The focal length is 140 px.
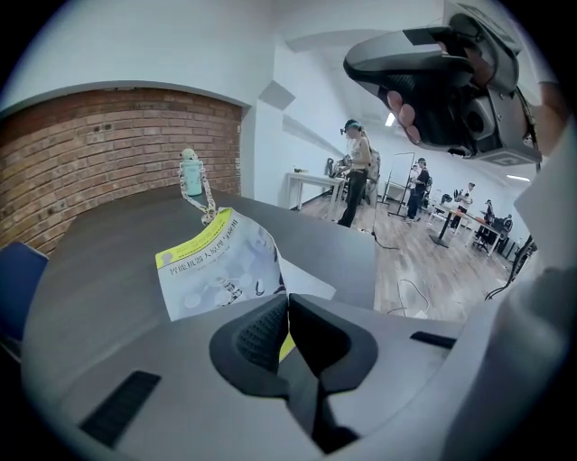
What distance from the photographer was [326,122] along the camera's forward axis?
2701 mm

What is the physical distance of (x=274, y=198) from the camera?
1.86 m

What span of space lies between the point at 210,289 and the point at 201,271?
0.05 meters

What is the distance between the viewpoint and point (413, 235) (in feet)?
8.38

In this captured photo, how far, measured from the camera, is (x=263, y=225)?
16.03 inches

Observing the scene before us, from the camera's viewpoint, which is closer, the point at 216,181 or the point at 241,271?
the point at 241,271

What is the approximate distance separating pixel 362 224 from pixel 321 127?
2354mm

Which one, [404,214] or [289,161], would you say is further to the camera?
[404,214]

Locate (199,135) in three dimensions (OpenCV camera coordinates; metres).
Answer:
(-0.761, -0.808, 0.903)

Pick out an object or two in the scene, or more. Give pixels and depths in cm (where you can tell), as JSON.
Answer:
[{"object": "grey table", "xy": [97, 269]}, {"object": "white page", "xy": [306, 286], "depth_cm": 20.8}, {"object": "book", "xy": [213, 265], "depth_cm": 22.7}, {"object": "small teal bottle", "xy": [190, 173], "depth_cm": 58.3}]

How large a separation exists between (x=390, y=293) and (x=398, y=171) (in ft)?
14.53

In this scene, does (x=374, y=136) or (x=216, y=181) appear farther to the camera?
(x=374, y=136)

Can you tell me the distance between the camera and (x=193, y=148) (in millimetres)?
912

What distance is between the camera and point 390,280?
136.3 cm

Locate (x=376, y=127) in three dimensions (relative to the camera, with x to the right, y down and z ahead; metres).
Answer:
(3.741, -4.367, 4.424)

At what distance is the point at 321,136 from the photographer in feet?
9.07

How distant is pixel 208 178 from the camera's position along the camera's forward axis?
1.15 metres

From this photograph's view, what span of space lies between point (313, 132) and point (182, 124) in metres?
2.41
